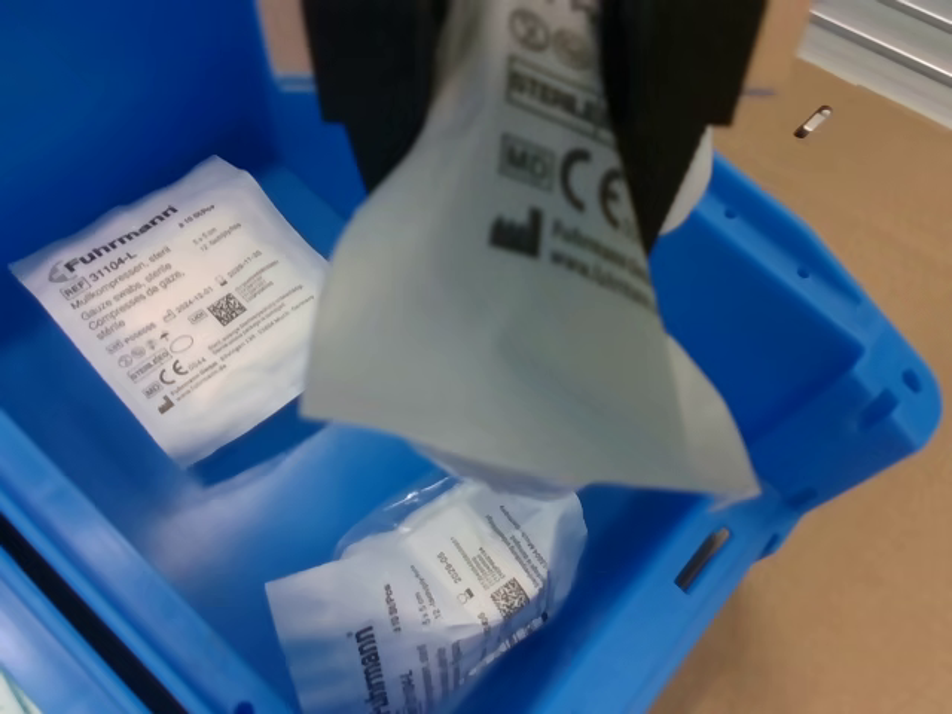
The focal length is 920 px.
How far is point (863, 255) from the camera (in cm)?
36.2
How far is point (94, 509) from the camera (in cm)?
15.1
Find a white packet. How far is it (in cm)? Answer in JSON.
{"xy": [186, 293], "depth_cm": 26.7}
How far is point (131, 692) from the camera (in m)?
0.14
